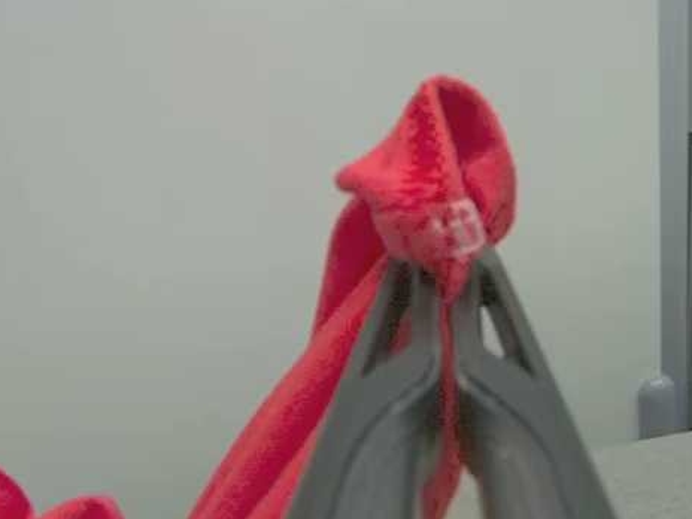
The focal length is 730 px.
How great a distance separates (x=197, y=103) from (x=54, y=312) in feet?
0.725

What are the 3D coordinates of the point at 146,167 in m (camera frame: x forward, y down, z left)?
(0.634, -0.077, 0.162)

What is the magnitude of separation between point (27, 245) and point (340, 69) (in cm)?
30.0

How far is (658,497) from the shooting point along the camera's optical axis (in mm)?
386

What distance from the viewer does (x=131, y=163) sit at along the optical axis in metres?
0.633

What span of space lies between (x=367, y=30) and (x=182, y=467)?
437 mm

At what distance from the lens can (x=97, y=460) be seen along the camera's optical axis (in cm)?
71.9

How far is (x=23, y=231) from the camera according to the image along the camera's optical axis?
2.128ft

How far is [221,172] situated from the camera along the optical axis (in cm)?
63.7

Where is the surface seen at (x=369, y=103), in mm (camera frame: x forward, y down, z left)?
(620, -133, -21)

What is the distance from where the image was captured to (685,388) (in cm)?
73.0

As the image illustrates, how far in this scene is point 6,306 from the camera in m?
0.669

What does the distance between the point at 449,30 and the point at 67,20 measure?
30.3 centimetres

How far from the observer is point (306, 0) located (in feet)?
1.944

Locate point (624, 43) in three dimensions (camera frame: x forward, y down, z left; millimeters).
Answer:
(608, -191, -245)

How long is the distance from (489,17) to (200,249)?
32.0 cm

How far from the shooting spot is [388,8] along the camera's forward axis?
1.953 ft

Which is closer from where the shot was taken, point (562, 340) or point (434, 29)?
point (434, 29)

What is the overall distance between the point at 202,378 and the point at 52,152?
0.233 m
